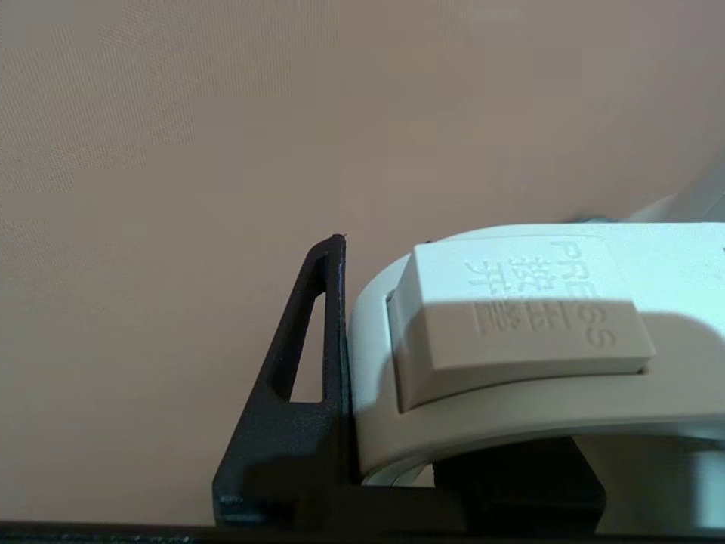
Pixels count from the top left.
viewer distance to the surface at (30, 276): 27.0 cm
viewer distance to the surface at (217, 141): 26.0 cm
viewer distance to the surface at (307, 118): 27.0 cm
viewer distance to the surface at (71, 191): 25.0 cm
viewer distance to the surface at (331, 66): 25.7 cm
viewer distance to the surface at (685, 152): 38.9 cm
